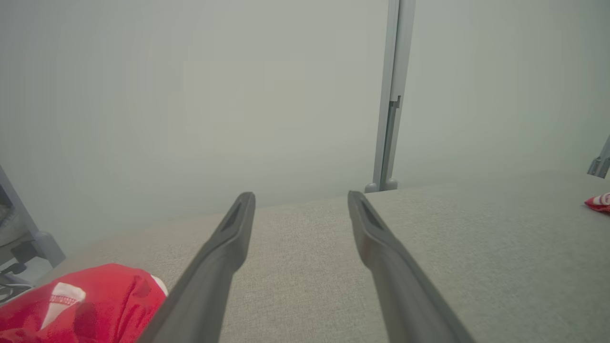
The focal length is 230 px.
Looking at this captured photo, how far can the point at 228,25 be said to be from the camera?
1.646ft

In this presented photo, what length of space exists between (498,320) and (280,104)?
56.3 centimetres

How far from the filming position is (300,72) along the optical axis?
574mm

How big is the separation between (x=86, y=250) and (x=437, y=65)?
886mm

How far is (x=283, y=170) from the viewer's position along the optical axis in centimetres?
67.4

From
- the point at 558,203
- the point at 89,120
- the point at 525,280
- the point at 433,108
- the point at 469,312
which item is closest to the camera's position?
the point at 469,312

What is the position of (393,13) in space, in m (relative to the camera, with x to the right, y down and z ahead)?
(0.217, -0.418, 0.562)

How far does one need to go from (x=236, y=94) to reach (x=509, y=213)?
0.588 m

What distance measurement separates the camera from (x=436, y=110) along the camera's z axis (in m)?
0.696

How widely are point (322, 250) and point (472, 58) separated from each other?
0.721 metres

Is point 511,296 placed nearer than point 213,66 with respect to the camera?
Yes

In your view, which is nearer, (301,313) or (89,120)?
(301,313)

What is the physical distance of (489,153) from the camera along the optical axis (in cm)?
80.2

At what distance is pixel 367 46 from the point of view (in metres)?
0.582

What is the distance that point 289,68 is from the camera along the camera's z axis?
56.5 cm

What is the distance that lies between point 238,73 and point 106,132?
0.342 metres

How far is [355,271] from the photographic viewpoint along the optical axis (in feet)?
0.864

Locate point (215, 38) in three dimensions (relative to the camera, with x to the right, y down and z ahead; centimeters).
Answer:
(-19.8, -31.8, 50.7)

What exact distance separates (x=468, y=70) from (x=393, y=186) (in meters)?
0.402

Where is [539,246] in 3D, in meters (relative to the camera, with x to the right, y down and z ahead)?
(0.293, 0.080, 0.279)

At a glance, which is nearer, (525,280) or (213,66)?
(525,280)

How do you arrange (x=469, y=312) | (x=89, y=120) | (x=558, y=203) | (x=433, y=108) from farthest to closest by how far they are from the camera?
(x=433, y=108), (x=89, y=120), (x=558, y=203), (x=469, y=312)

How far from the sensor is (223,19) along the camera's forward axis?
1.623 feet
